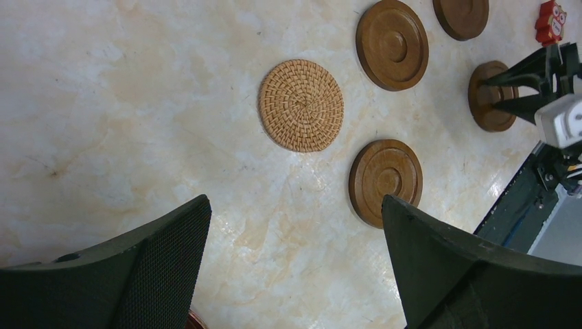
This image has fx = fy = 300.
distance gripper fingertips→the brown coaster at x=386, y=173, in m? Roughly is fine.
0.24 meters
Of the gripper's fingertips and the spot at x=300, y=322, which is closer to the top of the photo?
the gripper's fingertips
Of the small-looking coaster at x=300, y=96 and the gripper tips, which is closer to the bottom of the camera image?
the gripper tips
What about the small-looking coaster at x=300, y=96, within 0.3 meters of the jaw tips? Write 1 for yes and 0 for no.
1
